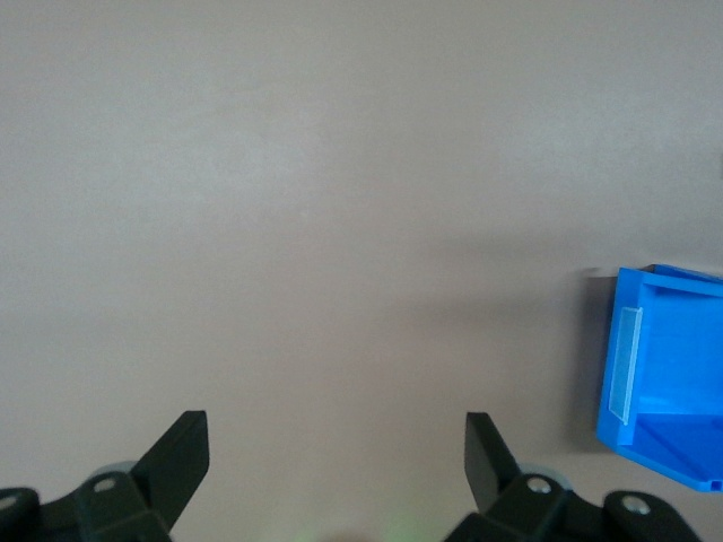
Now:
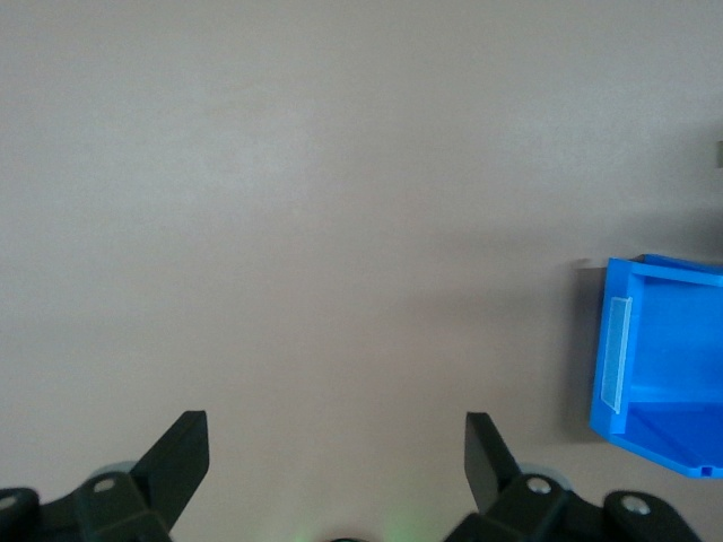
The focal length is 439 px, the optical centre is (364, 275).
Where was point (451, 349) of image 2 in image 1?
[457, 355]
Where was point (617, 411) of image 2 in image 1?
[625, 422]
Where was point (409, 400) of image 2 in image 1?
[414, 406]
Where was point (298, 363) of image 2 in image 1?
[303, 366]
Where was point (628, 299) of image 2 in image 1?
[639, 310]
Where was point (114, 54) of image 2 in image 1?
[126, 52]
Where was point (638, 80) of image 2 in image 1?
[653, 89]
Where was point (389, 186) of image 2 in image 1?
[399, 190]
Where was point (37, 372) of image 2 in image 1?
[39, 369]
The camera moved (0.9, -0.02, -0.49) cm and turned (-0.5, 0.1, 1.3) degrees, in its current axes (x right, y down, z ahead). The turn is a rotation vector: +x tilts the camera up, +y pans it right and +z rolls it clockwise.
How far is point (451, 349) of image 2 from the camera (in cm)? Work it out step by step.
In image 1: (457, 355)
Lens distortion: small
With the camera's turn undone = (457, 355) rotated by (0.5, -0.1, -1.3) degrees = (458, 349)
Disparity in x = 458 − 451 = 7 px, too small to triangulate
Depth by eye ≈ 59.0 cm
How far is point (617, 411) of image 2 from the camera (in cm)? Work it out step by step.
In image 1: (625, 422)
Lens distortion: small
With the camera's turn undone = (625, 422) rotated by (0.5, -0.1, -1.3) degrees = (626, 412)
Disparity in x = 626 − 617 = 9 px, too small to triangulate
Depth by eye ≈ 54.7 cm
